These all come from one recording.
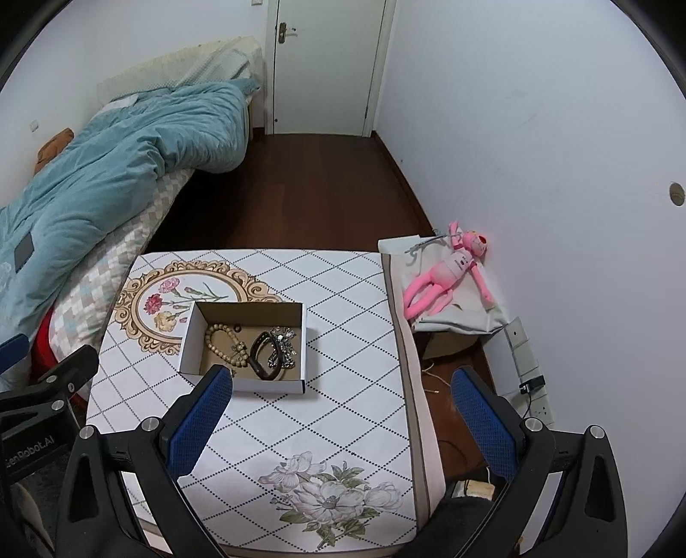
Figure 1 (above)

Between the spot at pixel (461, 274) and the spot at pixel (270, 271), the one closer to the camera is the spot at pixel (270, 271).
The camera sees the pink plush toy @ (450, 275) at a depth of 81.8 cm.
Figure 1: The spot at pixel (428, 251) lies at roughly 91.3 cm from the camera.
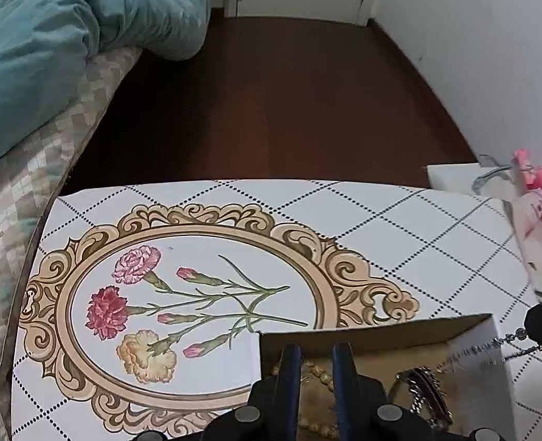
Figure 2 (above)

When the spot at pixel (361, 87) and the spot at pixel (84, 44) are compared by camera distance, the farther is the spot at pixel (361, 87).
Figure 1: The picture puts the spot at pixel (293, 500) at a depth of 27.3 cm.
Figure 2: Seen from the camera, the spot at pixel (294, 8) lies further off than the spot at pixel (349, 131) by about 63.3 cm.
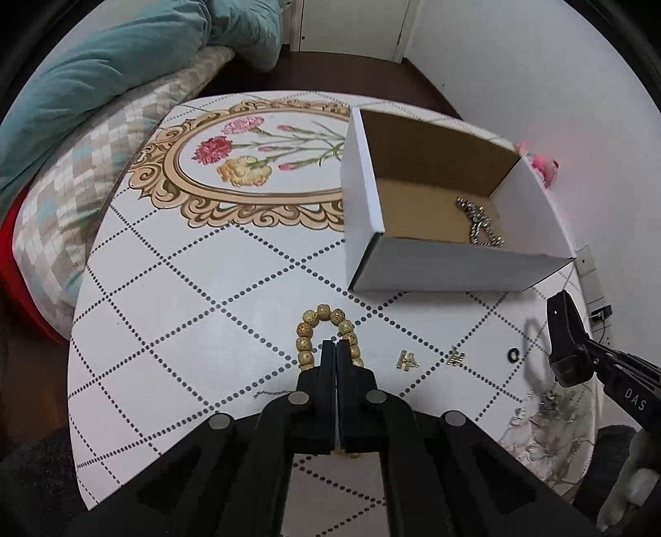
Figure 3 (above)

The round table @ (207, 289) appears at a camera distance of 16.1 cm.
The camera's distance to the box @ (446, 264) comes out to 13.7 cm.
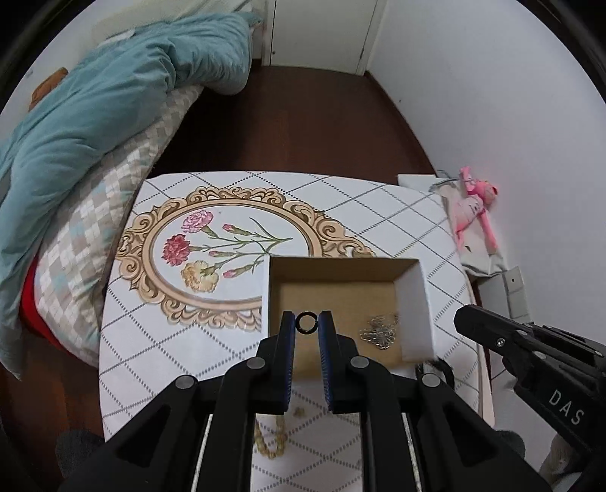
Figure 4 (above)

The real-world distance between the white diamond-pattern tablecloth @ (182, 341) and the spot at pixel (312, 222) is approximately 23.6 cm.
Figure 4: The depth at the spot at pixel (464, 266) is 58.6 cm.
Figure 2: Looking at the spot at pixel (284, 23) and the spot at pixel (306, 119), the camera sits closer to the spot at pixel (306, 119).
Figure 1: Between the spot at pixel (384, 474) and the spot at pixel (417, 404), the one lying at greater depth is the spot at pixel (417, 404).
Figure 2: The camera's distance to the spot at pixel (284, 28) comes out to 164.3 cm.
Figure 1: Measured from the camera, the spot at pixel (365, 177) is 159.0 cm away.
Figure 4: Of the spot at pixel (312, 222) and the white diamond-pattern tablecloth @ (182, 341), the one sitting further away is the spot at pixel (312, 222).
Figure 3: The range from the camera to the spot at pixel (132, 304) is 14.7 cm.
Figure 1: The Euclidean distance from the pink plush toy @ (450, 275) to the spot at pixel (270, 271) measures 59.1 cm.
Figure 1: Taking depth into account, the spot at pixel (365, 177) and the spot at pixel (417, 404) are 150.9 cm apart.
